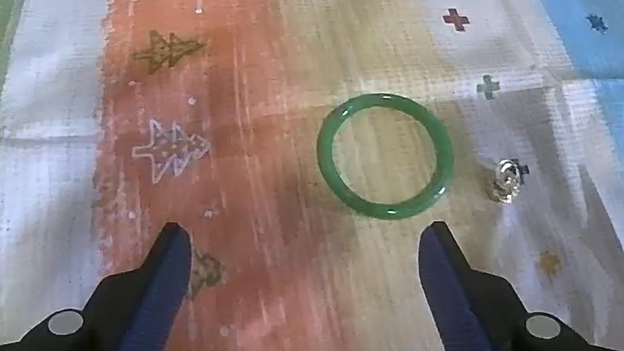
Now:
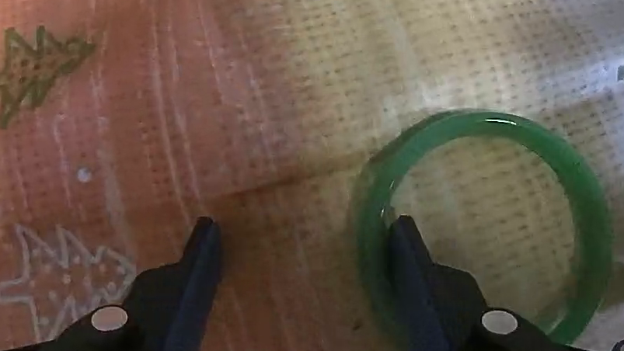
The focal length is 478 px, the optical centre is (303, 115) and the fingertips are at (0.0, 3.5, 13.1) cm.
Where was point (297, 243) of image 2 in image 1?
[292, 140]
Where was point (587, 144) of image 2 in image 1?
[449, 120]
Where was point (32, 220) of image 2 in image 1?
[160, 118]
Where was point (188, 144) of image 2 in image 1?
[246, 91]
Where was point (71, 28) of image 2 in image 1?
[190, 35]
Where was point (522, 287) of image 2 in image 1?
[402, 182]
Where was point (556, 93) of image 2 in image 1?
[435, 93]
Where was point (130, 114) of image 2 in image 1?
[219, 76]
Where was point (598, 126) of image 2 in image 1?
[459, 112]
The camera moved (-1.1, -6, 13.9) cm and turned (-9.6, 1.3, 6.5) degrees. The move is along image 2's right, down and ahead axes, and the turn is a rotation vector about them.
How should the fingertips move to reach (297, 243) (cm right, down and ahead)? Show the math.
Same point in image 1: (292, 140)
Lens distortion: small
With the camera's turn undone = (292, 140) rotated by (9.6, -1.3, -6.5) degrees = (279, 62)
Disparity in y = 62 − 243 = -181 px
Pixels from centre = 62 − 115 = -53 px
Depth = (focal length × move down − pixels from centre × move ahead) / disparity = (478 × (-6) − (-53) × 13.9) / (-181) = (-2868 − (-736.7)) / (-181) = -2131.3 / (-181) = 11.8 cm
Right of the camera = (x − centre x) × depth / focal length = (297 − 303) × 11.8 / 478 = -0.1 cm
Down from the camera = (y − centre y) × depth / focal length = (243 − 115) × 11.8 / 478 = 3.2 cm
From the fingertips = (right, down, depth) − fingertips = (-0.1, 3.2, 11.8) − (0.0, 3.5, 13.1) = (-0.1, -0.3, -1.3) cm
If I closed now, would that point be between the fingertips? yes
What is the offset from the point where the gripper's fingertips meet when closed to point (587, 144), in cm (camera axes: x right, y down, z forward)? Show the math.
Same point in image 1: (449, 120)
Lens distortion: too large to triangulate
Depth ≈ 12.7 cm
Right of the camera ≈ 8.6 cm
Down from the camera ≈ 0.9 cm
From the fingertips = (right, down, depth) − fingertips = (8.6, 0.9, 12.7) − (0.0, 3.5, 13.1) = (8.6, -2.6, -0.4) cm
If I closed now, would that point be between the fingertips? no
